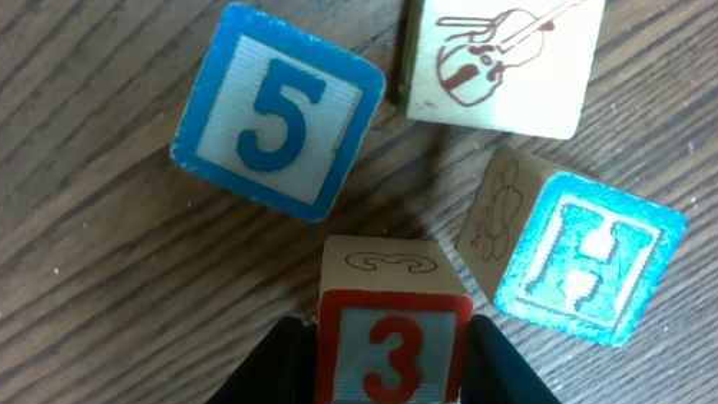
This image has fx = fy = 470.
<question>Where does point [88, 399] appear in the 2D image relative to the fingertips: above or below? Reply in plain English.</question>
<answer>In the 2D image, point [88, 399] is below the fingertips.</answer>
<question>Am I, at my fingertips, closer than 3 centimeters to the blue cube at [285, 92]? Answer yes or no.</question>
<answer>no</answer>
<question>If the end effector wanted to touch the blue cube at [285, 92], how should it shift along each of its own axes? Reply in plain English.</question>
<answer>The TCP reaches the blue cube at [285, 92] after a tool-frame translation of 1 centimeter left, 5 centimeters up and 1 centimeter forward.</answer>
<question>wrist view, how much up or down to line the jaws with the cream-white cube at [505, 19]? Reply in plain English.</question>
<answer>In the tool frame, the up-or-down offset from the tool line to the cream-white cube at [505, 19] is 6 centimeters up.</answer>
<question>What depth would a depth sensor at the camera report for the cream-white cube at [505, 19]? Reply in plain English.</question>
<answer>From the viewpoint of this photo, the cream-white cube at [505, 19] is 8 centimeters away.</answer>
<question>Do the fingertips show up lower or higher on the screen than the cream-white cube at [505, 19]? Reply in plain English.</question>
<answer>In the image, the fingertips appear lower than the cream-white cube at [505, 19].</answer>
